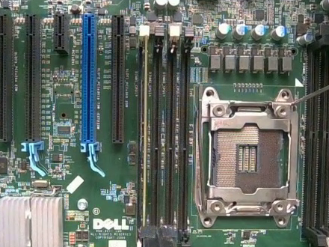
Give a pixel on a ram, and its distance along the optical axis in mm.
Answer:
[145,133], 212 mm

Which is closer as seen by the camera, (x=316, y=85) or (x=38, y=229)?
(x=38, y=229)

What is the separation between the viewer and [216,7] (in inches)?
8.85

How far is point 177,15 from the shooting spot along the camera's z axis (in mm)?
221

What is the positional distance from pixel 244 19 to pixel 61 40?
135 millimetres

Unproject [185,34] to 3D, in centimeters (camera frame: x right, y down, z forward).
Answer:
(1.4, -5.9, 20.2)

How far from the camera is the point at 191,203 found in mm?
219

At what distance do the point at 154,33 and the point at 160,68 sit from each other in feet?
0.080

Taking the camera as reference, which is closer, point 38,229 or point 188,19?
point 38,229

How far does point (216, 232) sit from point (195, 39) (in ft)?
0.474

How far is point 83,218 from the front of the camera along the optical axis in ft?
0.693

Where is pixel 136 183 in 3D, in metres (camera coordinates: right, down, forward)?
(-0.021, 0.045, 0.216)

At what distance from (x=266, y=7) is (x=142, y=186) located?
0.528ft

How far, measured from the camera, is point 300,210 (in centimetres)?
23.0

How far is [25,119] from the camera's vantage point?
0.682 ft

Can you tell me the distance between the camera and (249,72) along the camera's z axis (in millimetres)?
226

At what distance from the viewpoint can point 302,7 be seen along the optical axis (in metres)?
0.232
